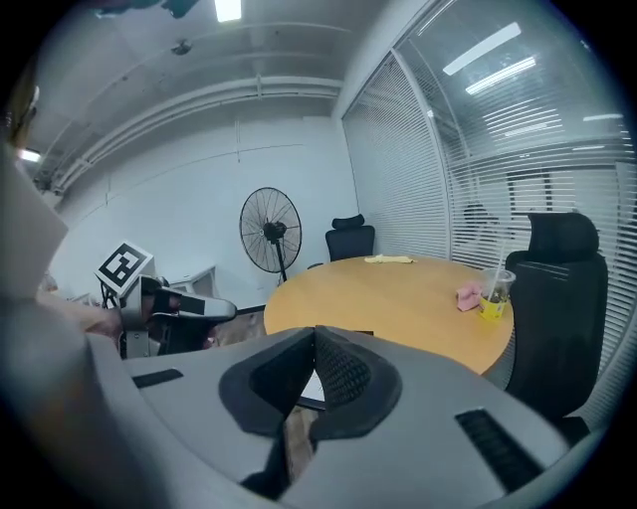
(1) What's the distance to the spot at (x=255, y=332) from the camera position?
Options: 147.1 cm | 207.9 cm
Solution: 147.1 cm
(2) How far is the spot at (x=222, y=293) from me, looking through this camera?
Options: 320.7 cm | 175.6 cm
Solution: 175.6 cm
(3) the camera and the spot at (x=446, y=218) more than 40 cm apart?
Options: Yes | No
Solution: Yes
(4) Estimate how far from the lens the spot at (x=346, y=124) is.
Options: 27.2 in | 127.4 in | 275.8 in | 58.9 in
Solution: 58.9 in
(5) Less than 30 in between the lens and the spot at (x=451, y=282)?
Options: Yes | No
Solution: Yes
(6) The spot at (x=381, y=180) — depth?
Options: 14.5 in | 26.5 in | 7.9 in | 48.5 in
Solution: 48.5 in
